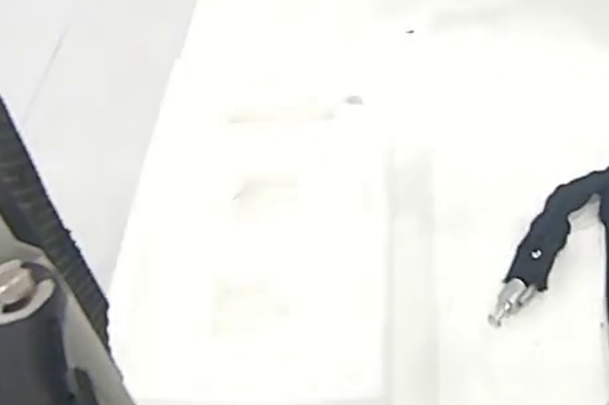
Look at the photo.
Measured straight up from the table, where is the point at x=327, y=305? It's 3.6 cm up.
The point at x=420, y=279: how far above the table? It's 0.0 cm up.
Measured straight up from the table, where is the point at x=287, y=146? It's 3.1 cm up.
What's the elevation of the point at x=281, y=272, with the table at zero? Its height is 3.3 cm.
